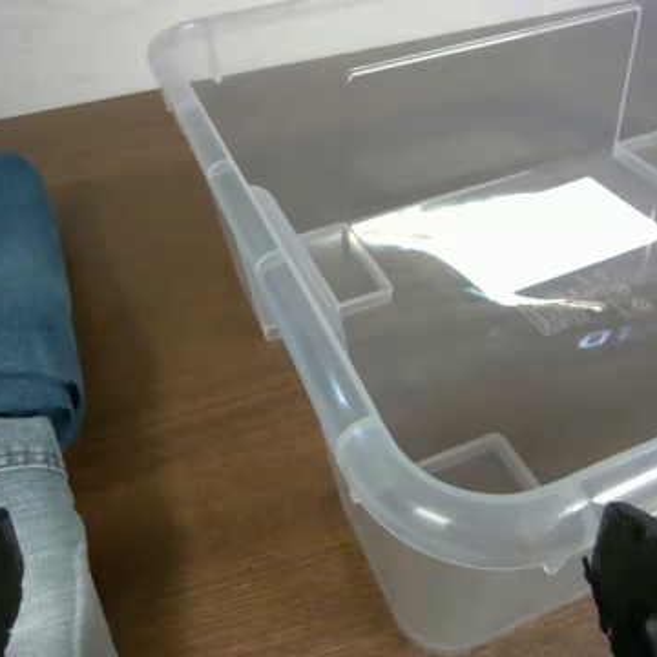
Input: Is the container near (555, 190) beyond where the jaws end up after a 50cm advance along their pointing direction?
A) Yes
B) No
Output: B) No
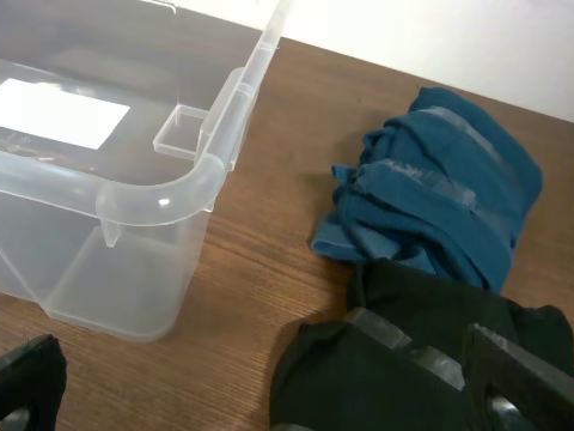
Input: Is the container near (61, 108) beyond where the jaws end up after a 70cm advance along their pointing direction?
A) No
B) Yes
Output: A) No
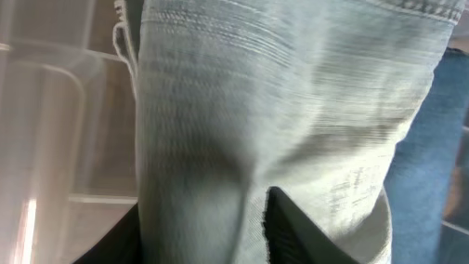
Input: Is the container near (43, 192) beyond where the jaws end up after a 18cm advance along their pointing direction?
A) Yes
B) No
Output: B) No
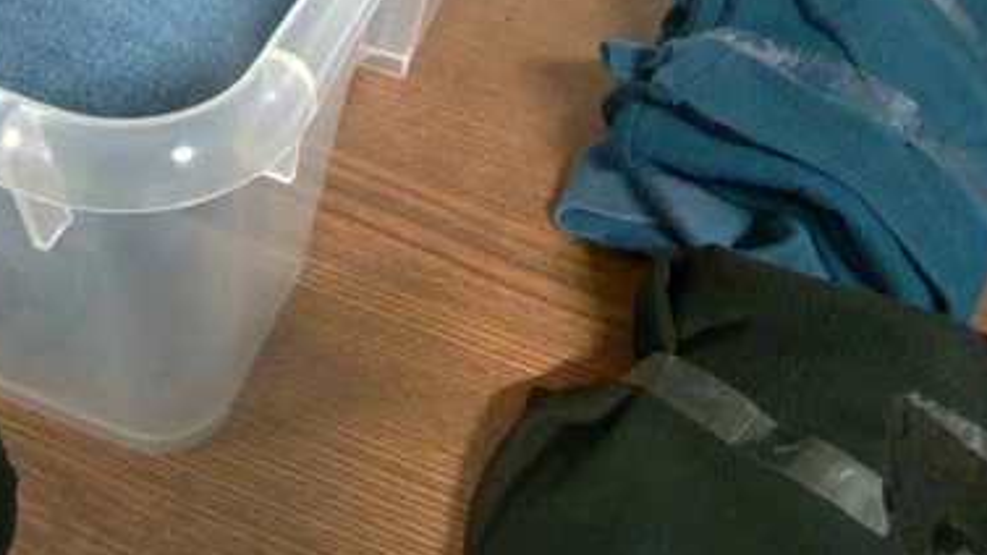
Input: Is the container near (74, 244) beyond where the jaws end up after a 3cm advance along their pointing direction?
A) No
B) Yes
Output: B) Yes
